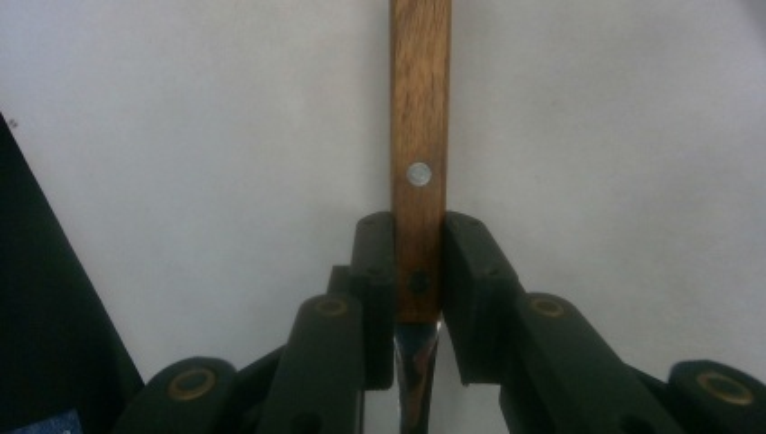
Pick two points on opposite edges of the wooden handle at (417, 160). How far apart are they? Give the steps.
Physical size ~ 1.1 cm
Opposite edges: (392, 160), (444, 161)
Size in the image = sqrt((444 - 392)**2 + (161 - 160)**2) = 52 px
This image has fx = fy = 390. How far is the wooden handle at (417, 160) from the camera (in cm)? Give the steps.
Distance = focal length * physical size / size in the image = 390 * 1.1 / 52 = 8.3 cm
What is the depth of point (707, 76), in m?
0.118
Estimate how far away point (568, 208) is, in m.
0.119
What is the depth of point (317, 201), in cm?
12.2
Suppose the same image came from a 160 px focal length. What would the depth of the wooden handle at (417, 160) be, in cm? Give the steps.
Distance = focal length * physical size / size in the image = 160 * 1.1 / 52 = 3.4 cm
